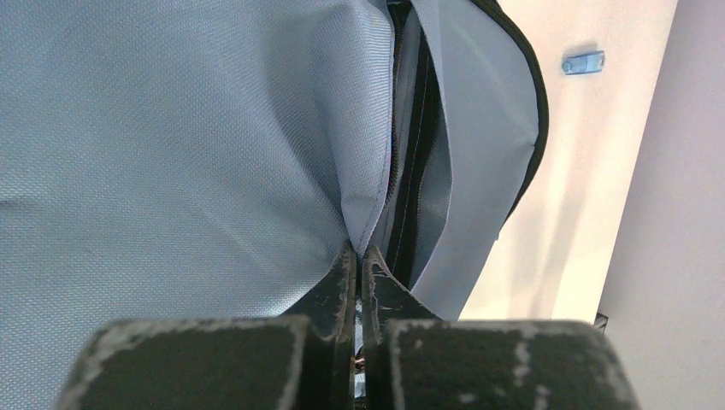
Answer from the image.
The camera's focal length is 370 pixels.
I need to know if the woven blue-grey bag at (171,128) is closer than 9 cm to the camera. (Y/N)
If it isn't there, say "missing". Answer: N.
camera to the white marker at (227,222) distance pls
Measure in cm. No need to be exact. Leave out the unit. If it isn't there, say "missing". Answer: missing
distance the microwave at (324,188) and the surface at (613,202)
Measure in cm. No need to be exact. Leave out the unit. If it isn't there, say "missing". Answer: missing
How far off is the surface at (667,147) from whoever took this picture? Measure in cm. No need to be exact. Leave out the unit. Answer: 66
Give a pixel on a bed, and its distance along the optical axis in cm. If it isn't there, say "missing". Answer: missing
